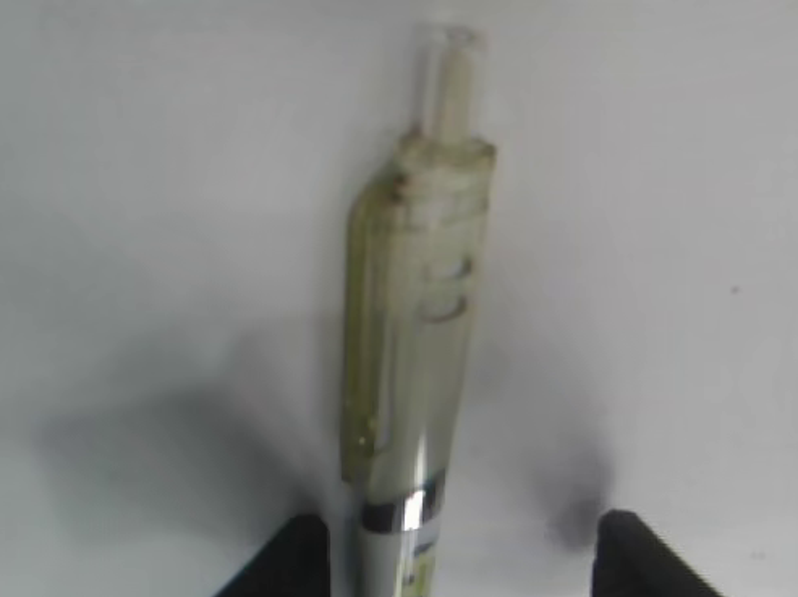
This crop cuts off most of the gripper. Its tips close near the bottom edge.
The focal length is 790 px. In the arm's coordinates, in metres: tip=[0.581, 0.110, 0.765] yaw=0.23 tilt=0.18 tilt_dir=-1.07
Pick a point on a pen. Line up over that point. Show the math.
Pen: pixel (418, 217)
Spot straight below the gripper: (459, 553)
Gap right in the picture ~ -0.006 m
Gap up in the picture ~ 0.057 m
Picture right, in the arm's axes = (cos(yaw), sin(yaw)) = (cos(0.23), sin(0.23)) = (0.974, 0.228)
Picture up, in the arm's axes = (-sin(yaw), cos(yaw)) = (-0.228, 0.974)
Move = gap right * picture right + gap up * picture up = -0.006 * (0.974, 0.228) + 0.057 * (-0.228, 0.974) = (-0.019, 0.054) m
New position = tip + move = (0.581, 0.110) + (-0.019, 0.054) = (0.562, 0.164) m
Length of the move = sqrt((-0.019)**2 + 0.054**2) = 0.057 m
Lined up to begin with (within 0.02 m)? 0.057 >= 0.02, so no
